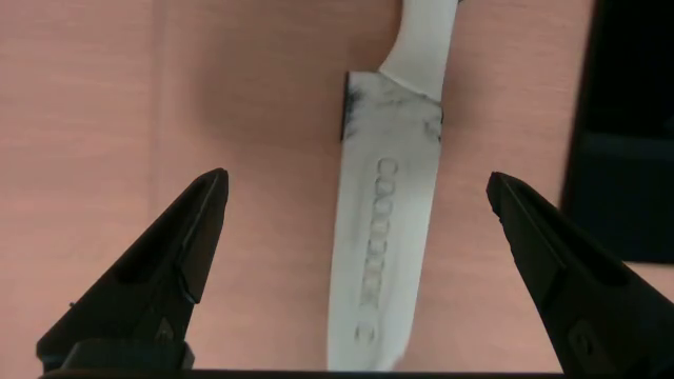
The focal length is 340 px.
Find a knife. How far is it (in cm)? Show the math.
Location: (392, 125)
Edges: (340, 178), (433, 189)
Size in the image = sqrt((433 - 340)**2 + (189 - 178)**2) = 94 px
Physical size ~ 5.0 cm
Depth = focal length * physical size / size in the image = 340 * 5.0 / 94 = 18.1 cm
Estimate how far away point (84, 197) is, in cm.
18.8
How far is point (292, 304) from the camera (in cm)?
19.5
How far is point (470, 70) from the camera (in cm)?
18.5
